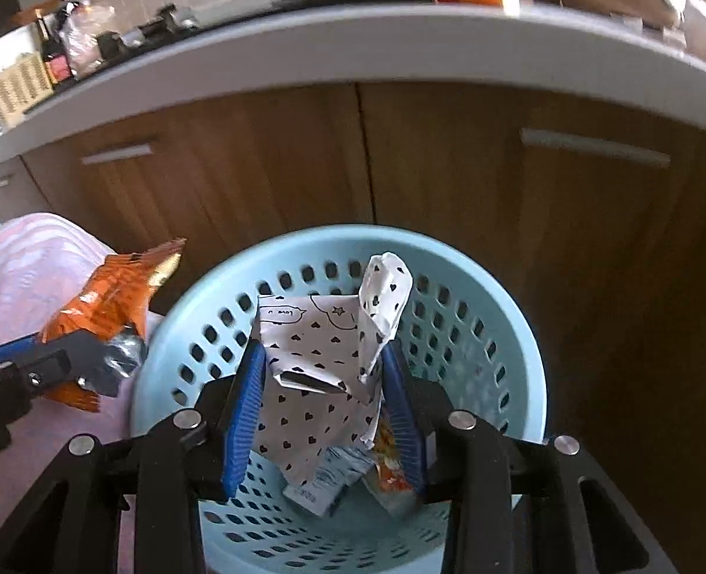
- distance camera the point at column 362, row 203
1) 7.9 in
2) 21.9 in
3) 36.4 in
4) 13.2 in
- 4) 13.2 in
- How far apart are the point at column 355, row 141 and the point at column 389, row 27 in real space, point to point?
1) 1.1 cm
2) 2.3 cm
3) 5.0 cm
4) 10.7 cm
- 4) 10.7 cm
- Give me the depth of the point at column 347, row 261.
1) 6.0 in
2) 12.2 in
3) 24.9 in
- 2) 12.2 in
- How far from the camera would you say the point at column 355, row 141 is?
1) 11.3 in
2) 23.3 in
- 1) 11.3 in
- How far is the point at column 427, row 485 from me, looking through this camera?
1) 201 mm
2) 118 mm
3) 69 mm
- 3) 69 mm
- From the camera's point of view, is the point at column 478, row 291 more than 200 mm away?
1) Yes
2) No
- 1) Yes
